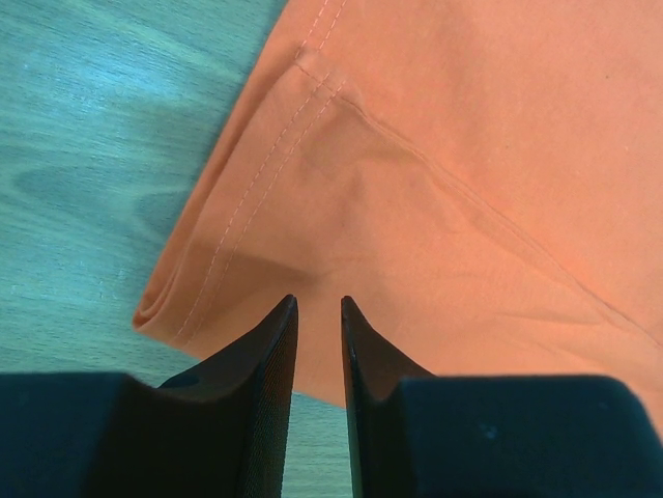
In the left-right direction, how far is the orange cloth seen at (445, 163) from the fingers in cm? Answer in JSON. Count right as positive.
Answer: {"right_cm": 5.4}
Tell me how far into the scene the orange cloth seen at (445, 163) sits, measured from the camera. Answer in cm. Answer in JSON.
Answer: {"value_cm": 17.3}
